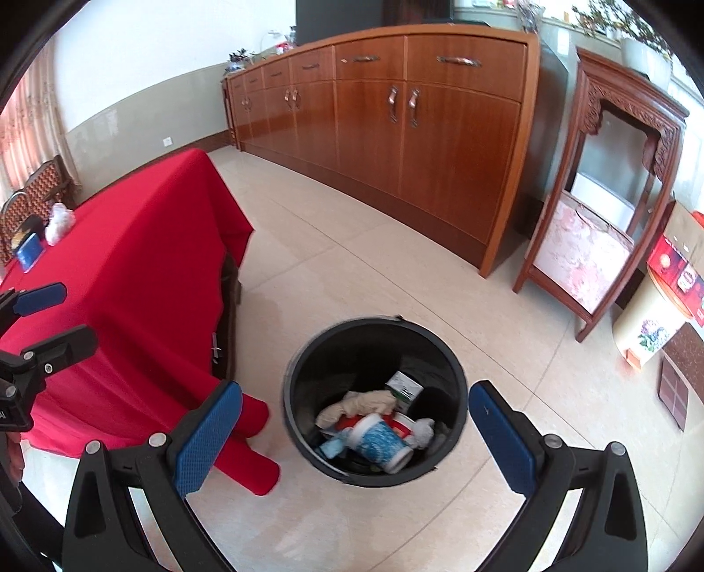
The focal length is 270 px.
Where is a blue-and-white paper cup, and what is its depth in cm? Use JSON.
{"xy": [381, 442], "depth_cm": 35.5}
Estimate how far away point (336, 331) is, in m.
0.394
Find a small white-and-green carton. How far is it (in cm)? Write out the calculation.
Pixel: (405, 387)
Opposite edges: (389, 379), (414, 400)
Size in pixels = √((414 − 389)² + (400 − 379)²) = 33 px
Physical size ≈ 5.6 cm
Distance = focal length × physical size / size in pixels = 270 × 5.6 / 33 = 45.8 cm
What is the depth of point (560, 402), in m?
0.514
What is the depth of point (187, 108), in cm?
174.0
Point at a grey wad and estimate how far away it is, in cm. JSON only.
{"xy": [423, 429], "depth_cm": 37.7}
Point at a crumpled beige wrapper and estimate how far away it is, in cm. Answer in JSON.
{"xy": [357, 405], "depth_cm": 43.5}
